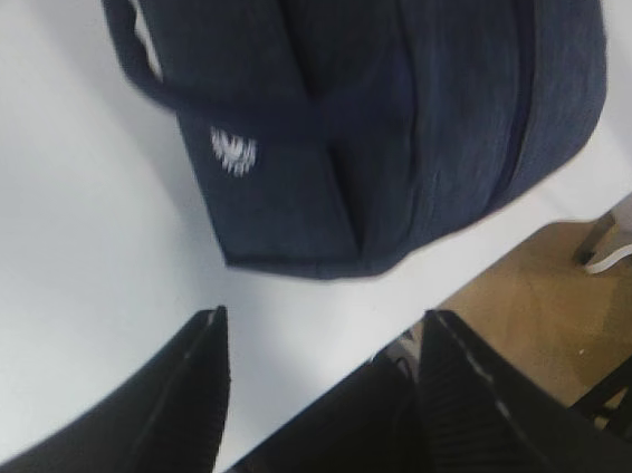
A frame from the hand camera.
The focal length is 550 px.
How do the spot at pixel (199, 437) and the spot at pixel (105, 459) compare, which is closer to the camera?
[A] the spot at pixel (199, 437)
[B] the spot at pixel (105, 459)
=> B
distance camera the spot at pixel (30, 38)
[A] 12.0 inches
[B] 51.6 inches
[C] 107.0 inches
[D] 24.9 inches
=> A
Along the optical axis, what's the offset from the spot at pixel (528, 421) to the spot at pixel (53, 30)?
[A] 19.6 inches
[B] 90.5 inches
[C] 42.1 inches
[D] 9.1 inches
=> D
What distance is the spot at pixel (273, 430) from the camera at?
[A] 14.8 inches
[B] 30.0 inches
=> A
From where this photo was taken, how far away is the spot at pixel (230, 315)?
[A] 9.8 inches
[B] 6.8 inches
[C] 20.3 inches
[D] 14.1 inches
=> D
